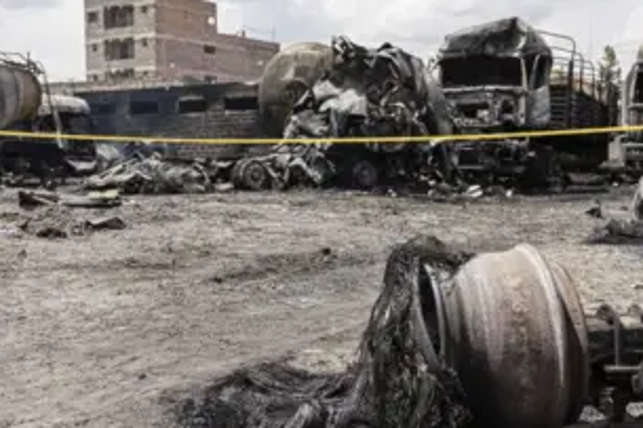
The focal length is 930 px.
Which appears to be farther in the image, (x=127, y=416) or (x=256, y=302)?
(x=256, y=302)

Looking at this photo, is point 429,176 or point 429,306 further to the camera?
point 429,176

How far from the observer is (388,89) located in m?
18.8

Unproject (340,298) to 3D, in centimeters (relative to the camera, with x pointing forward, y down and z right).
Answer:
(724, 65, 14)

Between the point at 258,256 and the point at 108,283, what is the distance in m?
2.13

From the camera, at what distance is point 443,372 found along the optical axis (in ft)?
11.1

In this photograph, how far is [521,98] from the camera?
18.8m

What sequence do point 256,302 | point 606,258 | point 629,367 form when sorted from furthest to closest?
point 606,258 > point 256,302 > point 629,367

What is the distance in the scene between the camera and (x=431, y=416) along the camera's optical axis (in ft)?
10.9

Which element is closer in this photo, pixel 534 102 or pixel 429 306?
pixel 429 306

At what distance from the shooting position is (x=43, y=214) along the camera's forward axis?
12519mm

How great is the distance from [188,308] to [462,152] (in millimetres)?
12558

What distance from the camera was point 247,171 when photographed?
18697 millimetres

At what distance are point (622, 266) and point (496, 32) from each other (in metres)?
11.0

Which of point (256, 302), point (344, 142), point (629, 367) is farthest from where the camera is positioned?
point (344, 142)

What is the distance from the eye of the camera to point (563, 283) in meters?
3.61

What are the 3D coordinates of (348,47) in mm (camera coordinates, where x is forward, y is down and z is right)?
(19346, -3482, 563)

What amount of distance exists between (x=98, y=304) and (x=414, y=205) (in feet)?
30.9

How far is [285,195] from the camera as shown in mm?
17236

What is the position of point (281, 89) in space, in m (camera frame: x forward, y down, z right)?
(25.79, -3.48, -1.13)

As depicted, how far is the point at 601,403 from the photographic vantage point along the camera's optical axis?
4.05 metres

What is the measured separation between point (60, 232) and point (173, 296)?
3803 millimetres

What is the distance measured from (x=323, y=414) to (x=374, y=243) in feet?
23.3
